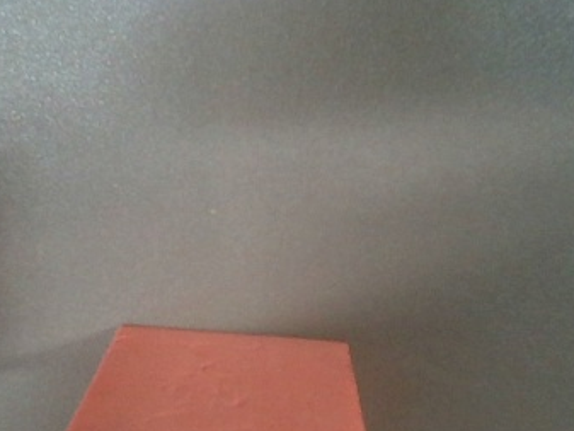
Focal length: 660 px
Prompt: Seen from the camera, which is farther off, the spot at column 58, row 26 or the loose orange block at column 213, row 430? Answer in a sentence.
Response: Out of the spot at column 58, row 26 and the loose orange block at column 213, row 430, the one further from the camera is the spot at column 58, row 26.

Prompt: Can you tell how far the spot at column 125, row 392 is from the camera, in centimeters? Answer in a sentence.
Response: Looking through the camera, the spot at column 125, row 392 is about 14.3 cm away.

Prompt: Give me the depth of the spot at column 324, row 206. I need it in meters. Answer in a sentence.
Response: The distance between the lens and the spot at column 324, row 206 is 0.169 m.

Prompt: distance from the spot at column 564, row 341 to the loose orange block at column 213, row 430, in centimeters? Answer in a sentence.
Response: From the spot at column 564, row 341 to the loose orange block at column 213, row 430 it is 10.1 cm.

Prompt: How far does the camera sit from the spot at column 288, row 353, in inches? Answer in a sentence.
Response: The estimated depth of the spot at column 288, row 353 from the camera is 6.6 in.

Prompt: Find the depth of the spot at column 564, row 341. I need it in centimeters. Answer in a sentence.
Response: The spot at column 564, row 341 has a depth from the camera of 17.8 cm.

